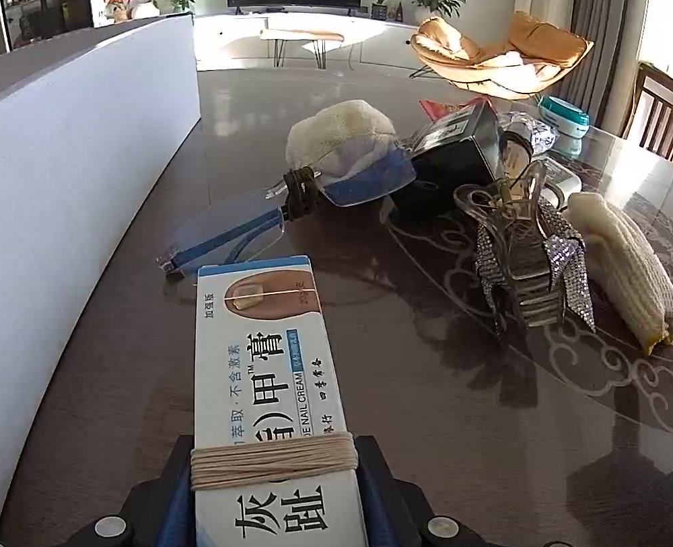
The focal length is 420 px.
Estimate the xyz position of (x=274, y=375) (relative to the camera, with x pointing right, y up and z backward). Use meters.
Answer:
(-0.017, -0.028, -0.112)

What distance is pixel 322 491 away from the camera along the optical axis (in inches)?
3.46

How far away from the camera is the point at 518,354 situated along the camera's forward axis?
17.4 cm

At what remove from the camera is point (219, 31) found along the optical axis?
233.1 cm

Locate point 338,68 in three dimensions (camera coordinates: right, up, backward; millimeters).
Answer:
(61, 1365, -2527)

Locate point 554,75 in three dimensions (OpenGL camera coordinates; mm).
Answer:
(1138, 1043, -1746)

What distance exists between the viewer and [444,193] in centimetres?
20.2

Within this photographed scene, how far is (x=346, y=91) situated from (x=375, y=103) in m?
0.049

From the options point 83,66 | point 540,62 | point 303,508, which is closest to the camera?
point 303,508

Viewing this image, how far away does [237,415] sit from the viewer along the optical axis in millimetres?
102

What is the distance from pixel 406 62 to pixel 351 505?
2900 mm

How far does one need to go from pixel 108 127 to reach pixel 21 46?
139.43 inches

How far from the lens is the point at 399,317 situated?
182 mm

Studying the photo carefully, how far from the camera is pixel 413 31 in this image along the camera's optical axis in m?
2.400

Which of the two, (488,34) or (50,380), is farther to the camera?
(488,34)

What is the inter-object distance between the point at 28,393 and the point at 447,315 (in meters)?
0.176

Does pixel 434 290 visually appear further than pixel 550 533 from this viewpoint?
Yes

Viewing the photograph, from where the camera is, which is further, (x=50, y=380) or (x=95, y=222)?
(x=95, y=222)

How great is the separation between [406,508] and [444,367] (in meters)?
0.090

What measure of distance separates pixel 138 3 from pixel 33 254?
10.221 ft

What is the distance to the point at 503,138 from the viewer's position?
0.841ft

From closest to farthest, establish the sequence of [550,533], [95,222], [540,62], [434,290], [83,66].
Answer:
[550,533], [83,66], [95,222], [434,290], [540,62]

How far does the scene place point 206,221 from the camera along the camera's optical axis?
181mm
